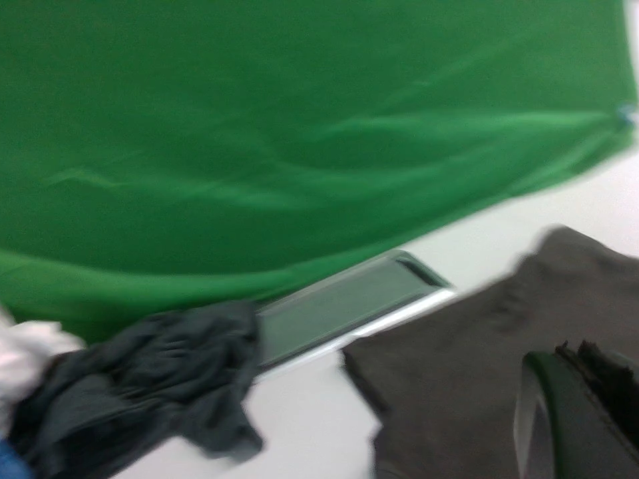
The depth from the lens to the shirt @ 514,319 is 58.0 centimetres.
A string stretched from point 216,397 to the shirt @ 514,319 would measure 29.4 centimetres.
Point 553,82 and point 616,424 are 77.0 centimetres apart.
